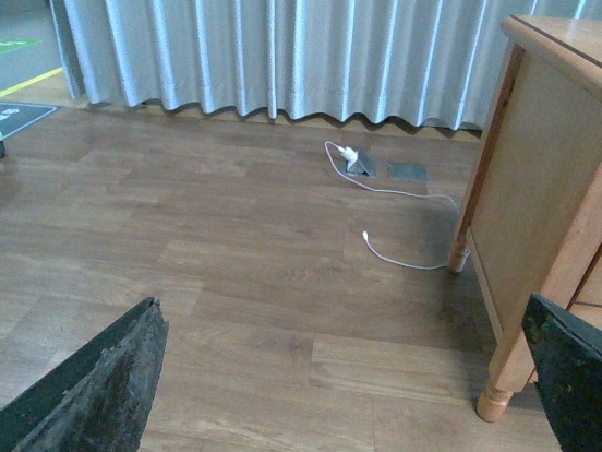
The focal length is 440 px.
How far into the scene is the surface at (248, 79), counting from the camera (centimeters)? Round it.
165cm.
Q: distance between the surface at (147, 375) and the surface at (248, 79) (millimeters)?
1675mm.
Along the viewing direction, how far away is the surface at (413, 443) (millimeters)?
645mm.
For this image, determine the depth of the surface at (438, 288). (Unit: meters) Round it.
0.96m.
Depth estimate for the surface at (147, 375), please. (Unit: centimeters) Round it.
9cm.
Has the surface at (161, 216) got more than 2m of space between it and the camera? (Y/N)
N.
